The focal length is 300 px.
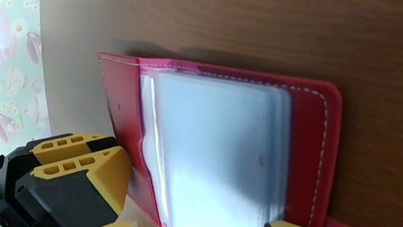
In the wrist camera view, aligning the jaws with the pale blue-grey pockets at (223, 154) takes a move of 0.2 cm right and 1.3 cm up.
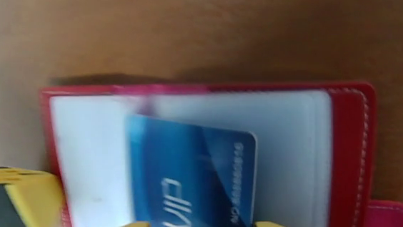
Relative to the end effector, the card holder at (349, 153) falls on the right.
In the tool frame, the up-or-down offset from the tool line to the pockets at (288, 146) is 2.1 cm up.
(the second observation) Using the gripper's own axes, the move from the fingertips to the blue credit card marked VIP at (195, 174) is 0.8 cm left, 0.8 cm up and 1.6 cm forward.
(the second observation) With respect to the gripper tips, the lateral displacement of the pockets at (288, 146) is 2.2 cm right.
